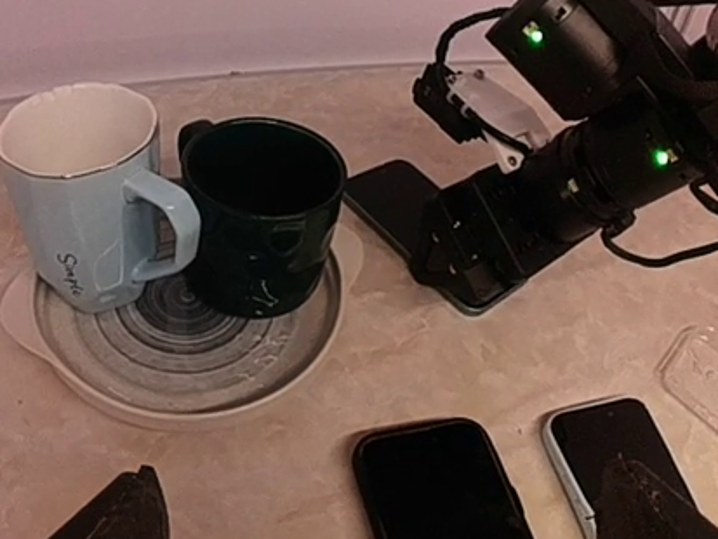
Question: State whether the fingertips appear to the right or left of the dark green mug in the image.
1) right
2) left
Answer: 1

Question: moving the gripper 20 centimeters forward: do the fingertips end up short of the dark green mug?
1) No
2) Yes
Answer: 2

